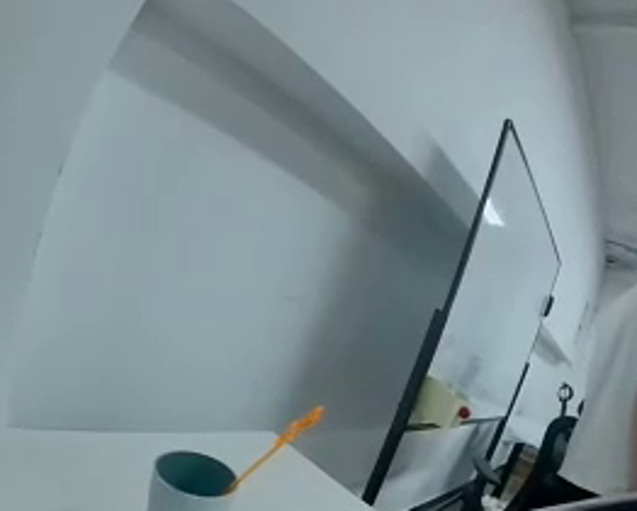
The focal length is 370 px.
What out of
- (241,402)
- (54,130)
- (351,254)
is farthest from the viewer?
(351,254)

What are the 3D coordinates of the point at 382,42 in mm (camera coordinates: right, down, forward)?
(141, -498, 825)

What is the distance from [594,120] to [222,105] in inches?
117.27

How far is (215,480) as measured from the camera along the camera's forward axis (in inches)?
12.02

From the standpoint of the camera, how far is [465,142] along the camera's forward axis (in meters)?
1.130

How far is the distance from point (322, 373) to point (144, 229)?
659 millimetres

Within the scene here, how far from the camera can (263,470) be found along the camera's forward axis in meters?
0.530

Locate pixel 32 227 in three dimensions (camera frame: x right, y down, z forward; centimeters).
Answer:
(-35.4, -5.1, 40.6)

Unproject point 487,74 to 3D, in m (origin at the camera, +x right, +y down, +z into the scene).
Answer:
(0.562, -0.644, 1.185)

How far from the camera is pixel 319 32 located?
0.703m

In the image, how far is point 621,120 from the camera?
2.310 metres

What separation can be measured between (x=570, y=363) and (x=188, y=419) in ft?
13.067

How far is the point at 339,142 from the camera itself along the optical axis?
3.203 feet

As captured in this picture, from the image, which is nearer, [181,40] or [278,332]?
[181,40]

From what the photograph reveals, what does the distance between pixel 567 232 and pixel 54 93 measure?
2.779m

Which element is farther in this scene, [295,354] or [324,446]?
[324,446]

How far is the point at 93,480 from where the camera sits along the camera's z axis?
1.151 feet

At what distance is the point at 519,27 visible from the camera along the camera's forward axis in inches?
52.41

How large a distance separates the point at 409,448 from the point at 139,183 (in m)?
1.513

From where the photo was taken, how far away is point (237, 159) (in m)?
0.797

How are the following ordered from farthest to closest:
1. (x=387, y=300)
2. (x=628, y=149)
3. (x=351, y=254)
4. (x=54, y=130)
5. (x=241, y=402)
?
(x=628, y=149)
(x=387, y=300)
(x=351, y=254)
(x=241, y=402)
(x=54, y=130)

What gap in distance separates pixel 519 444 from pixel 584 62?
8.841ft

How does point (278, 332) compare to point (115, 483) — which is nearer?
point (115, 483)
